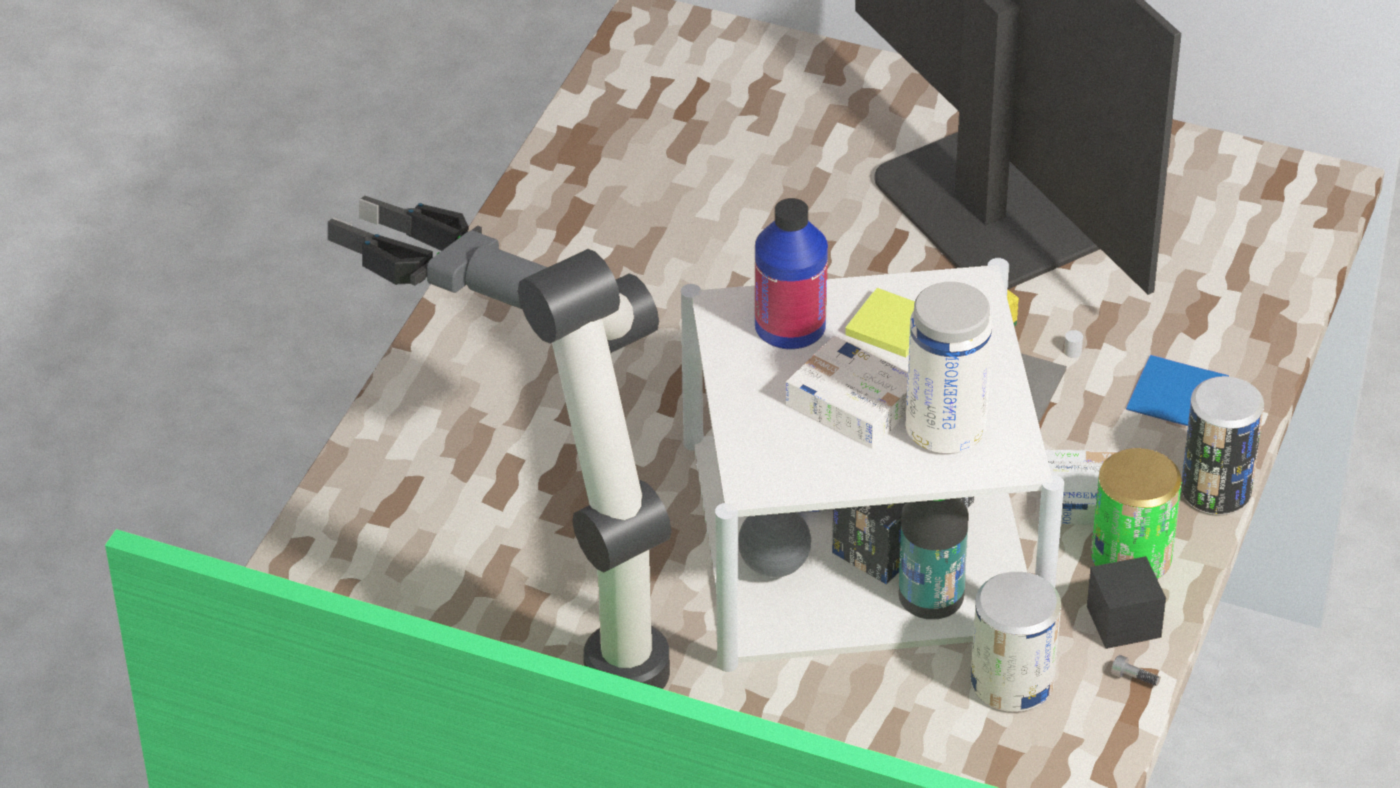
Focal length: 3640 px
Give me the range from the camera to the can at (1136, 509). I need it in meters. Tell me briefly.
Answer: Somewhere near 3.24 m.
Estimate how far from the lens the block at (1126, 602) is. I need it in meters. Answer in a sentence.
Answer: I'd say 3.23 m.
What is the distance between the camera and the bottle at (791, 278) (meters)? Tell me briefly.
Answer: Looks like 3.19 m.
Give me the range from the camera to the jar at (948, 367). I need it in meters. Tell me briefly.
Answer: Close to 3.08 m.
Tell me how far into the scene the surface at (1212, 407) sits, measured from the camera. I need it in meters. Tell me briefly.
Answer: Around 3.30 m.
Is it the surface at (1206, 658) or the surface at (574, 681) that's farther from the camera? Answer in a sentence.
Answer: It's the surface at (1206, 658).
